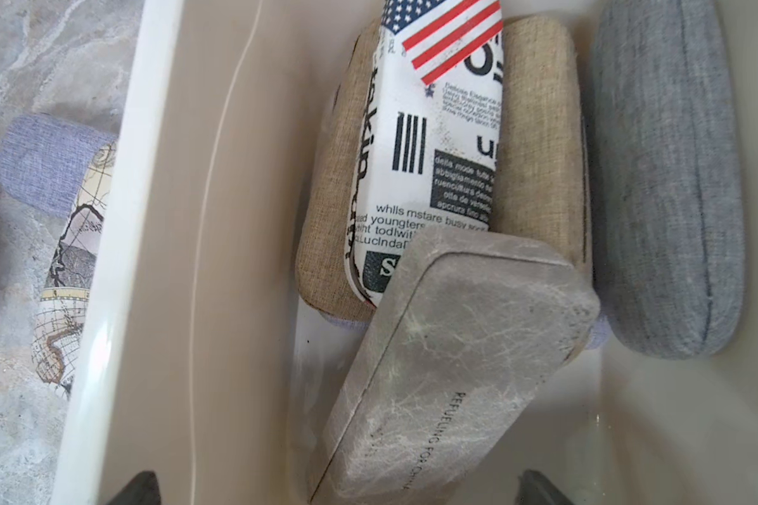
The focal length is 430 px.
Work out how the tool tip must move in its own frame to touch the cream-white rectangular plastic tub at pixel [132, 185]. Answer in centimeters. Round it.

The fingertips will meet the cream-white rectangular plastic tub at pixel [132, 185] after a gripper-frame move of 6 cm to the left, 5 cm up and 5 cm forward.

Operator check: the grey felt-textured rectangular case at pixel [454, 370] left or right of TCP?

Right!

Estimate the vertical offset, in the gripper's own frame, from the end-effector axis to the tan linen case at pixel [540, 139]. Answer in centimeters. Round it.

The up/down offset of the tan linen case at pixel [540, 139] from the tool axis, in the gripper's frame, is 4 cm up.

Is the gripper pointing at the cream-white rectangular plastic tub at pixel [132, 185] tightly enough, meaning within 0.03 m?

nope

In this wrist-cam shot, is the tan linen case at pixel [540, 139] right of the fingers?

yep

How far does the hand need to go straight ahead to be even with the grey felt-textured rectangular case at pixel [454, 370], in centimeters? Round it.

About 6 cm.

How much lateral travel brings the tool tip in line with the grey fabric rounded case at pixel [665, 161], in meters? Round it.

Maybe 0.13 m to the right.

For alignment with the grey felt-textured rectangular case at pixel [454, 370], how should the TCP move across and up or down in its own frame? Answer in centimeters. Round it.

Aligning the claw with the grey felt-textured rectangular case at pixel [454, 370] in the gripper's own frame takes 4 cm to the right and 2 cm down.

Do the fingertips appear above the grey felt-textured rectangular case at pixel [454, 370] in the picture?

Nope.

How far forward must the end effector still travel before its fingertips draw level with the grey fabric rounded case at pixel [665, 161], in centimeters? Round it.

The grey fabric rounded case at pixel [665, 161]: 10 cm.

